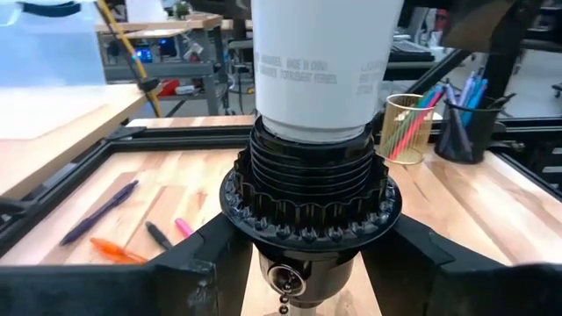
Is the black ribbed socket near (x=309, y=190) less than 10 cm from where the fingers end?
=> Yes.
